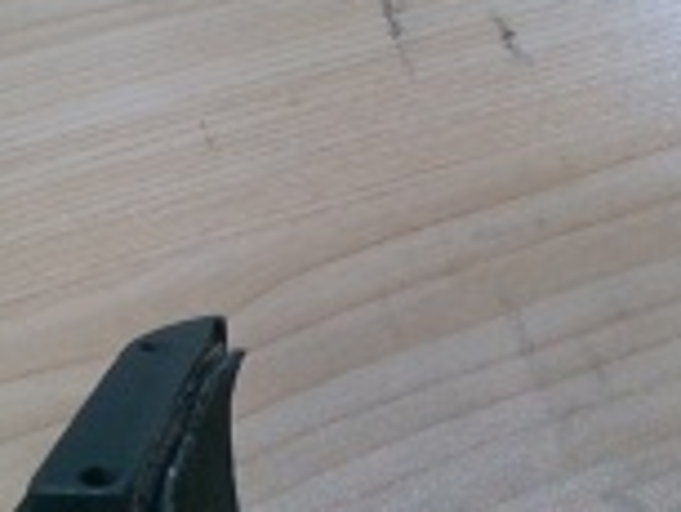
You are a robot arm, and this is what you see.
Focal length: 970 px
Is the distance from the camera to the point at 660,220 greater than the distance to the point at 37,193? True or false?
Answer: false
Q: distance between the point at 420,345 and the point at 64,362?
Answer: 2.4 inches
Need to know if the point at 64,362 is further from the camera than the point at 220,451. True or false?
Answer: true
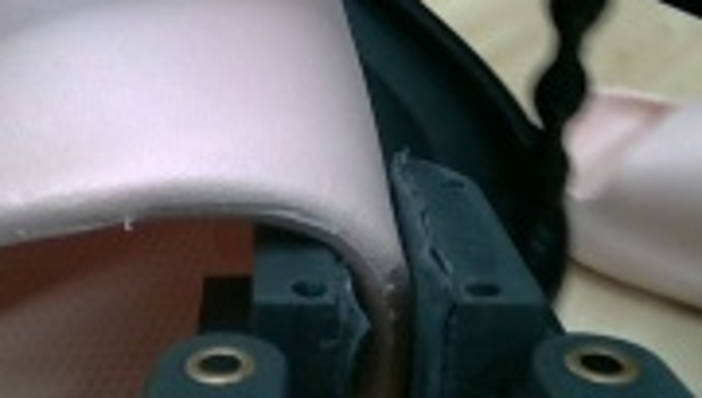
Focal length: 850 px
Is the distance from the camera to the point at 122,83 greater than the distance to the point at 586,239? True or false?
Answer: false
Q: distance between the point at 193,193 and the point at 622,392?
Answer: 1.6 inches
